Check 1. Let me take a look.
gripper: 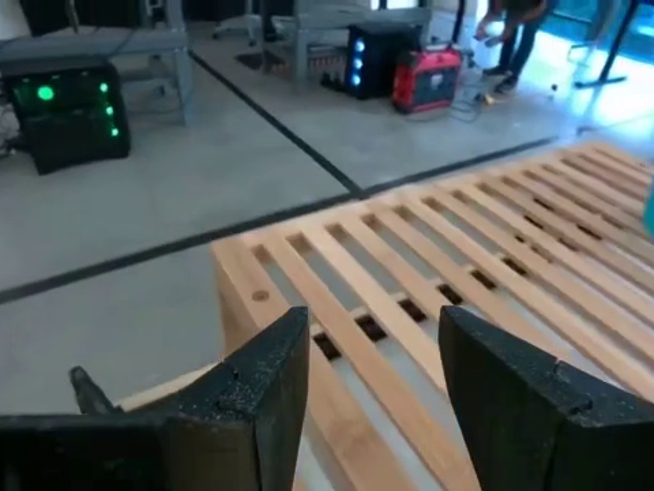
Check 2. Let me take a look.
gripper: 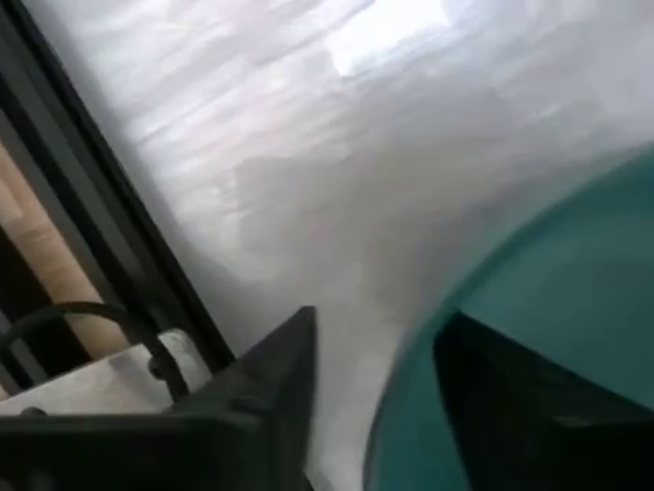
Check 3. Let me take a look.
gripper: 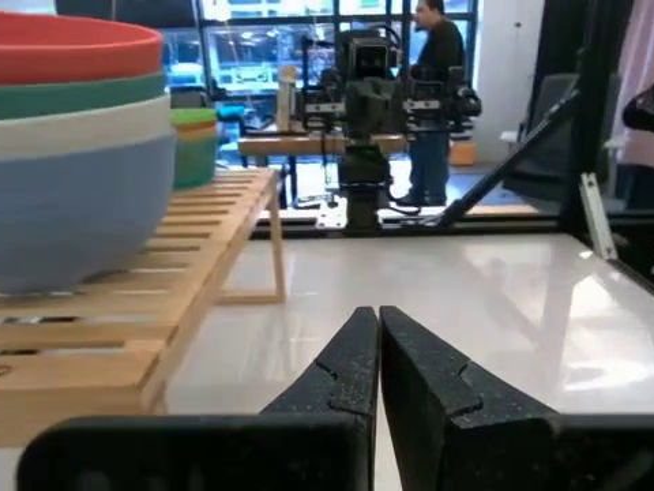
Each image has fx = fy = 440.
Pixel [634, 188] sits 2.90 m from the camera.
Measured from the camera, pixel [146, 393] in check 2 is 0.14 m away.
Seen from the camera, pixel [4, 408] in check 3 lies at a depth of 0.15 m.
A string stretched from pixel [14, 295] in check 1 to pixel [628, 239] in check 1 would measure 1.80 m.
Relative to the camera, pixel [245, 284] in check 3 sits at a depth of 0.62 m.
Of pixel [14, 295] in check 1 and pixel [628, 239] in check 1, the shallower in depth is pixel [628, 239] in check 1.
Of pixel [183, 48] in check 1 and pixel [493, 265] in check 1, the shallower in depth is pixel [493, 265] in check 1.
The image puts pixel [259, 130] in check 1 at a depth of 2.77 m.
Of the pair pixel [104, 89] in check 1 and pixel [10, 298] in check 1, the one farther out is pixel [104, 89] in check 1.
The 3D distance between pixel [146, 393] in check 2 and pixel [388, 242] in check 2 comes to 0.09 m.
